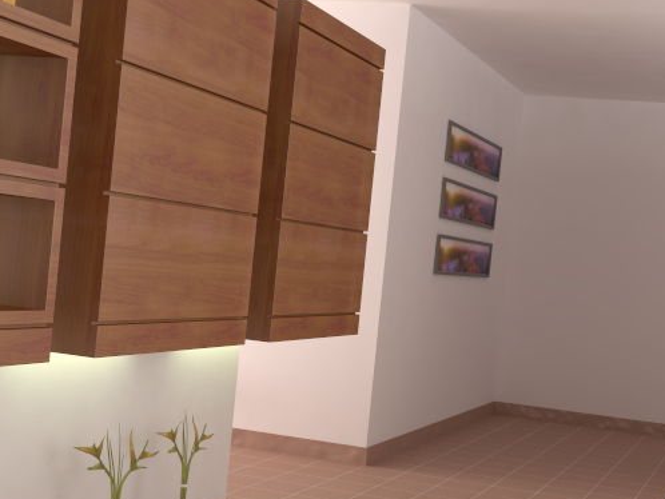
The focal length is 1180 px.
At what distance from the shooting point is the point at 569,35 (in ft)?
22.0

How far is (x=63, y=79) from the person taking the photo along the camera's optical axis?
290cm

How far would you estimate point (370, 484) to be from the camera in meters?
5.85

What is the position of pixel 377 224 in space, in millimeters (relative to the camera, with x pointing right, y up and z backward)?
(243, 132, -6396)

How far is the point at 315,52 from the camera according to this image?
4.29 metres

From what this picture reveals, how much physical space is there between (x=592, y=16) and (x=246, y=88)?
117 inches

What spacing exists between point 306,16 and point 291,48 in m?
0.13

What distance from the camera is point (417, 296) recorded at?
22.9 feet

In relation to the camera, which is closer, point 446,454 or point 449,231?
point 446,454

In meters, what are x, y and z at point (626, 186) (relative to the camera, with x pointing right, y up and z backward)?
(2.23, 0.48, -8.86)

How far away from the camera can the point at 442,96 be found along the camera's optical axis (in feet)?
23.3

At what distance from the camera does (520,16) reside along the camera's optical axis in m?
6.38

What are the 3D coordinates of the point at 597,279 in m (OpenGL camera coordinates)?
(2.02, -0.23, -8.91)

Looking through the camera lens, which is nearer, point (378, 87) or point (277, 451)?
point (378, 87)

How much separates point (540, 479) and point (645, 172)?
3263 millimetres

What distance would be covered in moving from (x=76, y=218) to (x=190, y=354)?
1339 mm

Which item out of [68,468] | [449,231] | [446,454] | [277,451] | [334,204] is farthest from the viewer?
[449,231]

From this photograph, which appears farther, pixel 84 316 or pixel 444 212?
pixel 444 212

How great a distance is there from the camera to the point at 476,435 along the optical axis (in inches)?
310

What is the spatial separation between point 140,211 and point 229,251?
563 mm

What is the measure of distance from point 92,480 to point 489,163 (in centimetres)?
499

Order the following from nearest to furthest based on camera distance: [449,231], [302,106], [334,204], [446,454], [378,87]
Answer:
[302,106] < [334,204] < [378,87] < [446,454] < [449,231]

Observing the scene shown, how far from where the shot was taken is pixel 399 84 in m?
6.38
